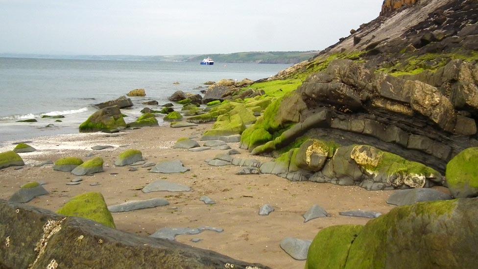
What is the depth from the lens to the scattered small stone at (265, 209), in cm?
954.7
